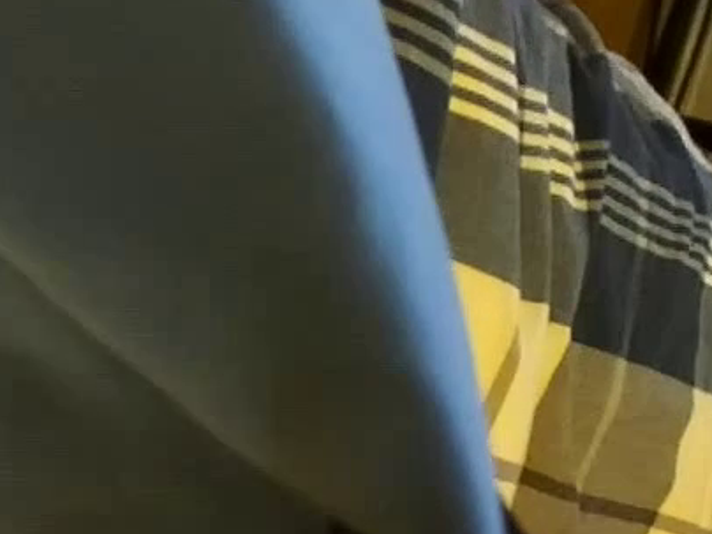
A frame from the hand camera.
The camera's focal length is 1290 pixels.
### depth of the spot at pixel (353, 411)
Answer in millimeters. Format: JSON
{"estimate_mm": 138}

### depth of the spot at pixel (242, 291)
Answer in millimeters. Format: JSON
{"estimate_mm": 143}

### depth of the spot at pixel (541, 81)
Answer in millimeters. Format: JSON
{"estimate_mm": 631}

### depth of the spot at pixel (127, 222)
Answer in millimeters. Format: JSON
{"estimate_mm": 147}

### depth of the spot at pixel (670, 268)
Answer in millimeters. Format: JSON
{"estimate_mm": 737}

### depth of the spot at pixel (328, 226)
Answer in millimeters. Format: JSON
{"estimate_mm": 140}

